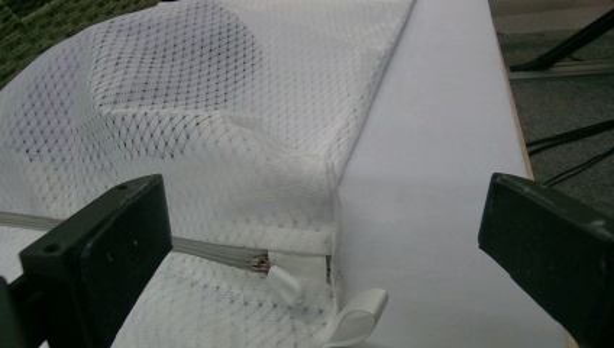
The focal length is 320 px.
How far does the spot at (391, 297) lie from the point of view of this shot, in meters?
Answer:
That's 0.134 m.
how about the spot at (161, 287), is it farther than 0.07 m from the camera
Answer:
yes
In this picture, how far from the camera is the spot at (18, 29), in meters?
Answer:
Maybe 0.345 m.
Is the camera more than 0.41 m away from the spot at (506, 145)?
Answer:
no
